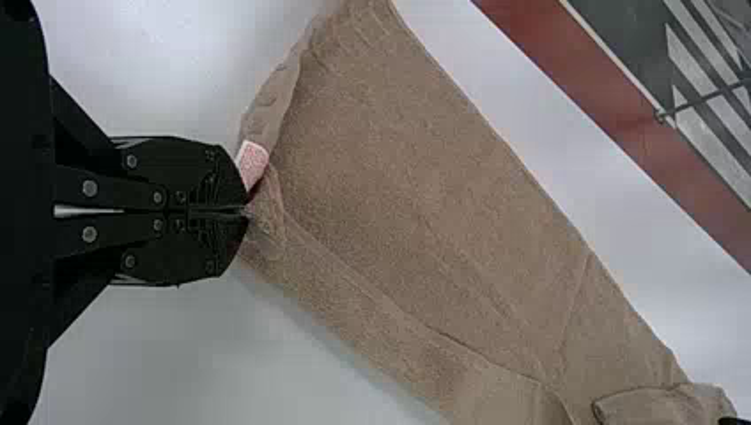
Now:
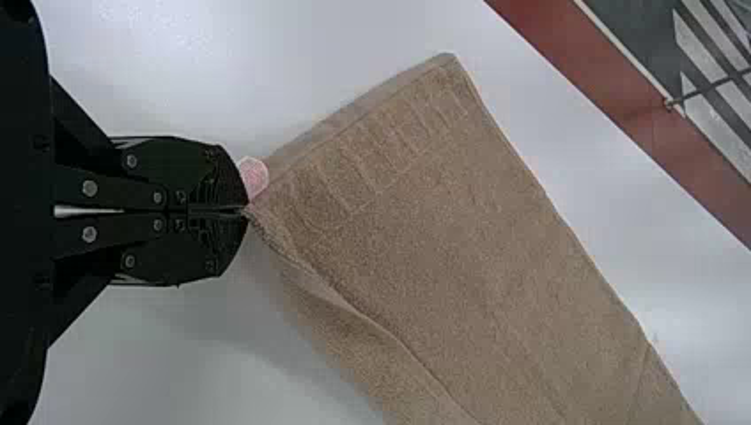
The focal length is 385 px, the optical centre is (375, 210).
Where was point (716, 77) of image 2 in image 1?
[706, 90]
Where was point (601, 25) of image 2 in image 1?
[596, 37]
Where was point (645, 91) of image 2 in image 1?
[638, 103]
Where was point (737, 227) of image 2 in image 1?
[725, 239]
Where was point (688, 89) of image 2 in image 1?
[679, 102]
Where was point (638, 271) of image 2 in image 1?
[628, 277]
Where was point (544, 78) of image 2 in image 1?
[541, 89]
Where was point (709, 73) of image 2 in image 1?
[700, 87]
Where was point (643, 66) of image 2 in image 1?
[637, 78]
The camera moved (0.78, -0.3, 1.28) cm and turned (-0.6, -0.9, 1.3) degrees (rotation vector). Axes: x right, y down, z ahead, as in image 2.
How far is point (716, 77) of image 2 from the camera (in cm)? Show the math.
Same point in image 1: (706, 90)
Lens distortion: small
Without the rotation = (706, 90) rotated by (0.6, 0.9, -1.3) degrees = (715, 76)
Disparity in x = 715 - 716 = -1 px, too small to triangulate
Depth by eye ≈ 396.6 cm
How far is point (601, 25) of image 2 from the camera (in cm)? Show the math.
Same point in image 1: (596, 37)
Lens distortion: small
Without the rotation = (596, 37) rotated by (0.6, 0.9, -1.3) degrees = (601, 25)
Disparity in x = 601 - 601 = 0 px, too small to triangulate
Depth by eye ≈ 279.5 cm
